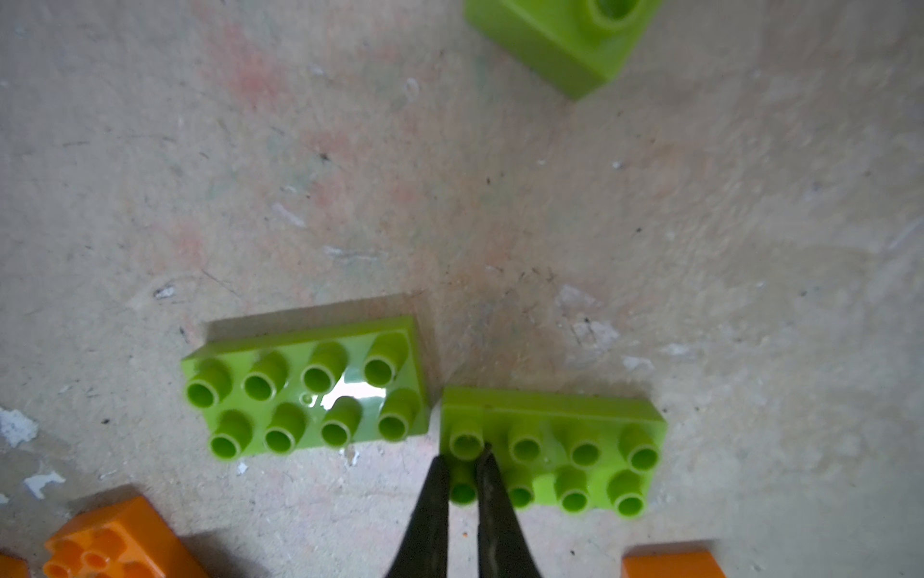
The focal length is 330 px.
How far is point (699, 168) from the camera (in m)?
0.08
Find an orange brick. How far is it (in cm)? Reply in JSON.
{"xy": [117, 540], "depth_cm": 10.9}
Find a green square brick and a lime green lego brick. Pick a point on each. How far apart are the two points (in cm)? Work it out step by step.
Green square brick: pixel (572, 39), depth ~ 5.6 cm
Lime green lego brick: pixel (575, 448), depth ~ 8.8 cm
Gap in the image plane ~ 8.1 cm
Depth gap = 8.8 - 5.6 = 3.2 cm
Total distance = sqrt(gap in the image plane**2 + depth gap**2) = sqrt(8.1**2 + 3.2**2) = 8.7 cm
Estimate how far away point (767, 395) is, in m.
0.10
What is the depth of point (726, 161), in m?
0.08
